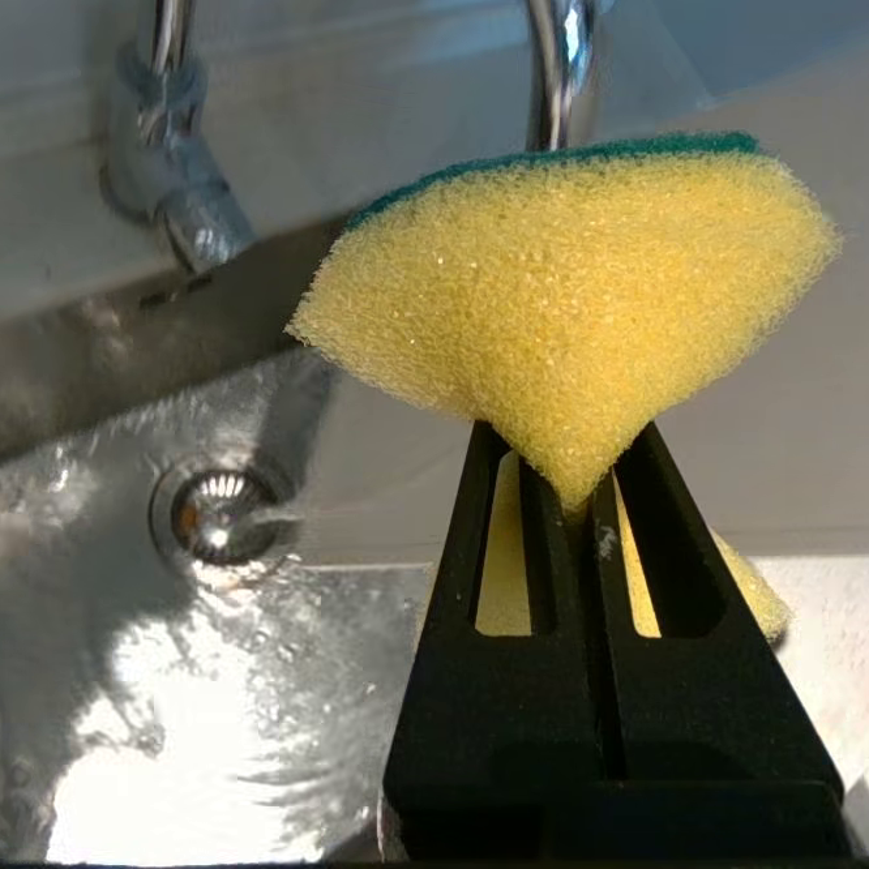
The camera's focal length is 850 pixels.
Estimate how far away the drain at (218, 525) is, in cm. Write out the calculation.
Physical size ≈ 7.3 cm
Edges: (216, 565), (223, 469)
Apparent size = √((223 - 216)² + (565 - 469)²) = 96 px
Depth = focal length × physical size / apparent size = 850 × 7.3 / 96 = 64.6 cm
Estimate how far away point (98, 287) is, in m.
0.471
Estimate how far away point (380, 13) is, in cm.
49.9
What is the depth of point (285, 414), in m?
0.689
